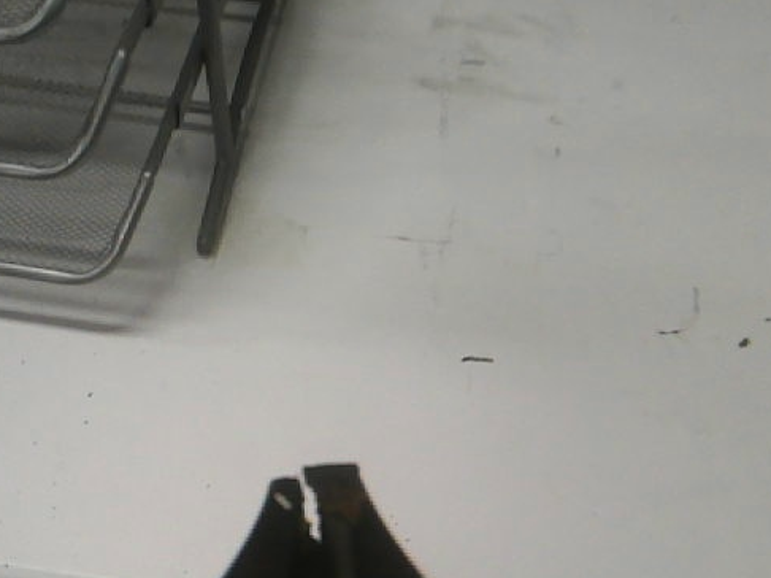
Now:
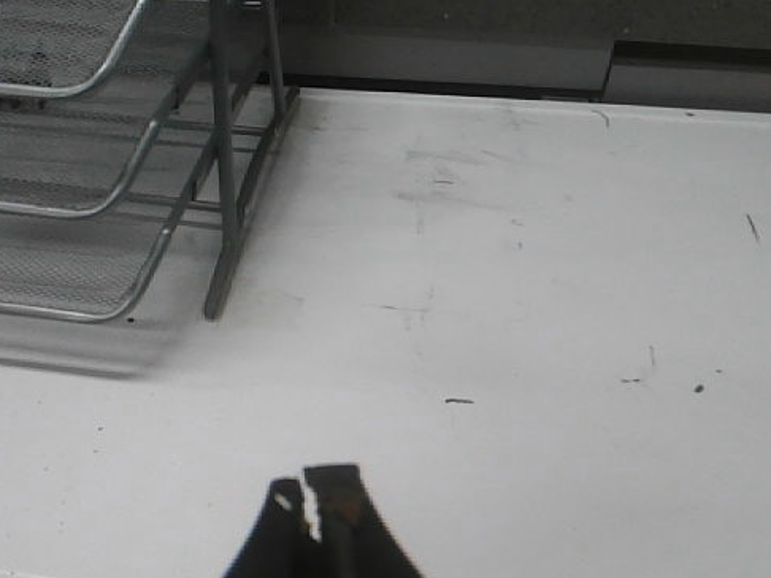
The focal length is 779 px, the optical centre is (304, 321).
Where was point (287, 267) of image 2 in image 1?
[290, 184]
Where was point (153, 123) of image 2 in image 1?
[120, 52]
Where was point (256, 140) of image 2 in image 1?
[254, 8]
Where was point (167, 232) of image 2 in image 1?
[149, 175]
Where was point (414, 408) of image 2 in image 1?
[428, 369]
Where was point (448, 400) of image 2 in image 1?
[465, 359]
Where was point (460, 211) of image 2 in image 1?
[491, 105]
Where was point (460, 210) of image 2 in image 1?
[491, 102]
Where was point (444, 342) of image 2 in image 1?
[465, 283]
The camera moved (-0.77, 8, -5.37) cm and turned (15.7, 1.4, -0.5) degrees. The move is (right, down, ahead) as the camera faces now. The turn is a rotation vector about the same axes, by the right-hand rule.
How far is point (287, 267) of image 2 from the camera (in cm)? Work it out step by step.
In image 1: (290, 184)
Lens distortion: small
Corrected for the turn = (290, 184) rotated by (-15.7, -1.4, 0.5) degrees = (271, 399)
Disparity in y = 399 − 267 = 132 px
Pixels from centre = 399 − 321 = 78 px
Depth = (focal length × move down − pixels from centre × move ahead) ÷ disparity = (779 × 8 − 78 × (-5.37)) ÷ 132 = (6232 − (-418.86)) ÷ 132 = 6650.86 ÷ 132 = 50.4 cm
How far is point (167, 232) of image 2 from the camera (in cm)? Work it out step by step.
In image 1: (149, 175)
Lens distortion: small
Corrected for the turn = (149, 175) rotated by (-15.7, -1.4, 0.5) degrees = (132, 389)
Disparity in y = 389 − 232 = 157 px
Pixels from centre = 389 − 321 = 68 px
Depth = (focal length × move down − pixels from centre × move ahead) ÷ disparity = (779 × 8 − 68 × (-5.37)) ÷ 157 = (6232 − (-365.16)) ÷ 157 = 6597.16 ÷ 157 = 42.0 cm
